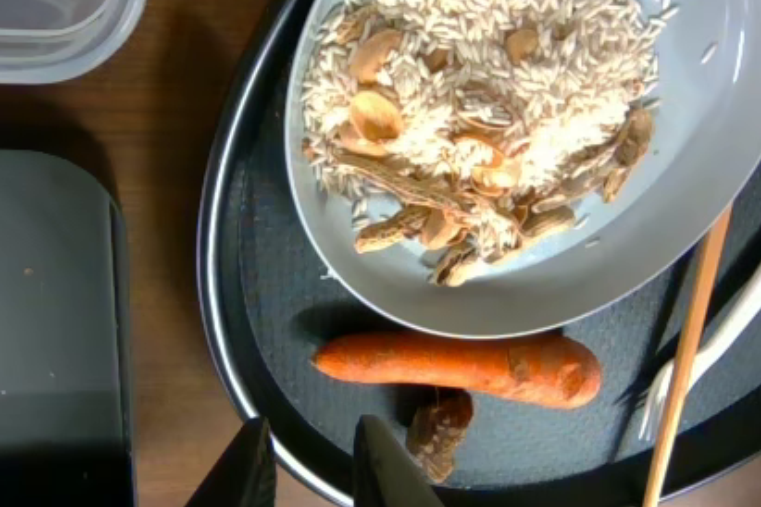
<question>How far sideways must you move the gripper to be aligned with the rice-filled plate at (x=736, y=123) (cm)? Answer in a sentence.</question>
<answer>Measured left/right from the fingertips, the rice-filled plate at (x=736, y=123) sits 16.0 centimeters right.</answer>
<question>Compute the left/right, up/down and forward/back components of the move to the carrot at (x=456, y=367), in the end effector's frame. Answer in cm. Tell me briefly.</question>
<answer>It's 5.8 centimeters right, 8.8 centimeters down and 13.1 centimeters forward.</answer>
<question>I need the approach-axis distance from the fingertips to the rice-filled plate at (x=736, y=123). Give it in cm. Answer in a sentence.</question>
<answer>The fingertips would come level with the rice-filled plate at (x=736, y=123) after a forward move of 15.3 centimeters.</answer>
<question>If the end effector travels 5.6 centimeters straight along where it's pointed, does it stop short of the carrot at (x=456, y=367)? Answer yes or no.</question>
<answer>yes</answer>
